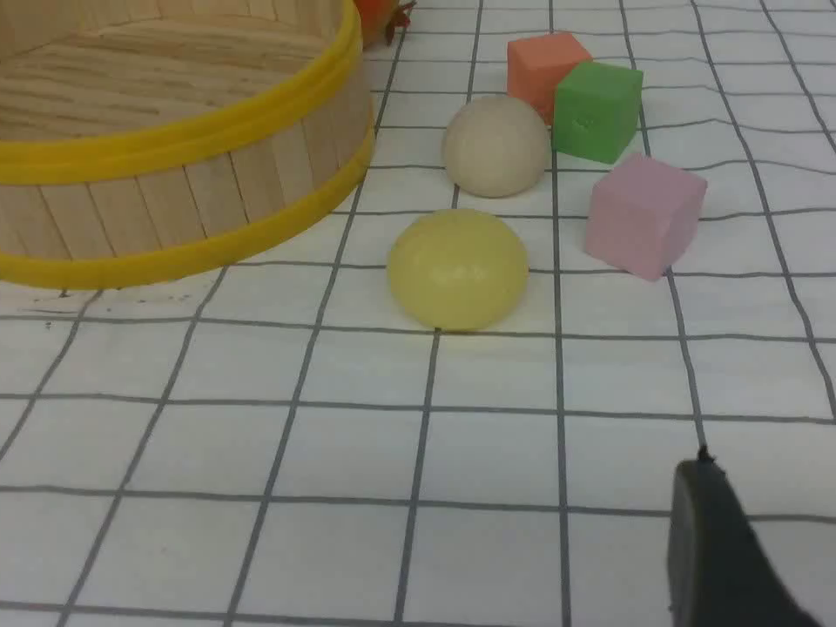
Give your best guess for how wide the yellow bun is. In centimeters, please. -> 5.4 centimetres
Depth reading at the yellow bun (centimeters)? -> 28.7 centimetres
